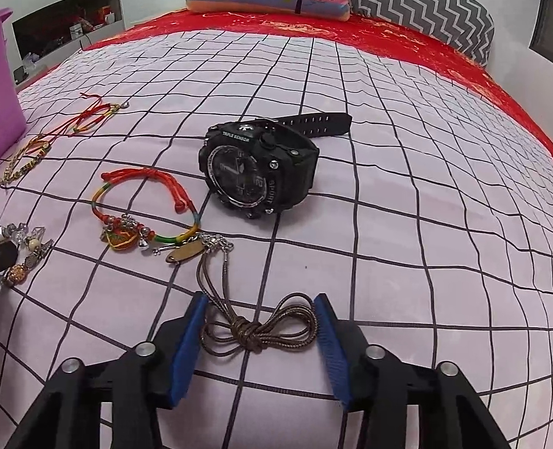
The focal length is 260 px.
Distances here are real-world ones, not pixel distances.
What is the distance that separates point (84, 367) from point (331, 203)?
0.15 metres

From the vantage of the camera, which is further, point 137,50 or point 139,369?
point 137,50

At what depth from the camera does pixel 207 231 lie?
143 millimetres

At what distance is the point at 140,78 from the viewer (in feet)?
0.89

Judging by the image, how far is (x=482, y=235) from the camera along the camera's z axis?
155 millimetres

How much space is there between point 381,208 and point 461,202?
0.08 m

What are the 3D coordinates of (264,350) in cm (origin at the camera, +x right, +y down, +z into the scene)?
(-0.5, 5.4, 10.2)

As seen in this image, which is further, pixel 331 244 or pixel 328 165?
pixel 328 165

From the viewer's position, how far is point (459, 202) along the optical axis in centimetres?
17.4

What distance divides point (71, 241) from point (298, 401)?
0.518 ft

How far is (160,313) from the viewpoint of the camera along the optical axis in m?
0.11

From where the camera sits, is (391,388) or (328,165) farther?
(328,165)

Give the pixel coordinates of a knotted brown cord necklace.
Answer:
(258, 329)

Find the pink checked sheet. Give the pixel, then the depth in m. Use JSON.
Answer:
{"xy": [427, 206], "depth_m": 0.167}

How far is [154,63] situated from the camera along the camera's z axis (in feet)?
1.01

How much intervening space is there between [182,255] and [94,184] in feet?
0.32

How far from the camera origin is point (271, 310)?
0.12 metres

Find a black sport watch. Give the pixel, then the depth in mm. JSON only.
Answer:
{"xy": [258, 169], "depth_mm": 128}

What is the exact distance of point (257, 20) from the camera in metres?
0.63

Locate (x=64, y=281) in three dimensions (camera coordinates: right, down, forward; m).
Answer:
(-0.122, 0.031, 0.110)
